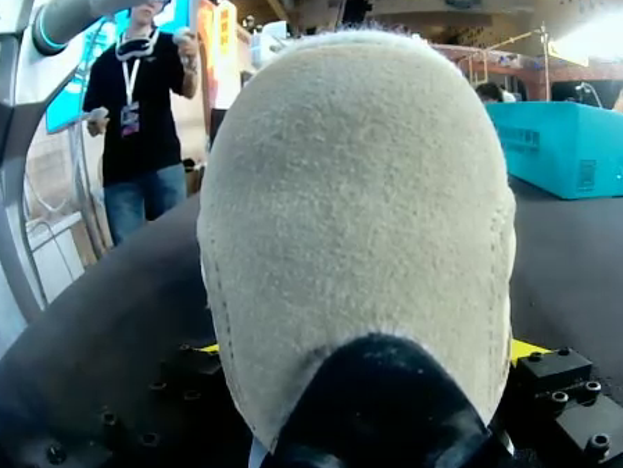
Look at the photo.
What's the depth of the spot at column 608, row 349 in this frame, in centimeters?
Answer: around 8.3 centimeters
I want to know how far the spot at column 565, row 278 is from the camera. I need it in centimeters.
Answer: around 14.9 centimeters
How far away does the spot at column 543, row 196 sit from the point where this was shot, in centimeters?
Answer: around 31.1 centimeters
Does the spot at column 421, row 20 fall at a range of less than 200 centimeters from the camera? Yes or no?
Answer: no
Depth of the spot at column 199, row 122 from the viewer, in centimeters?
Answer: around 396.6 centimeters
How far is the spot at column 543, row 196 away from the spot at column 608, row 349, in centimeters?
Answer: around 30.7 centimeters
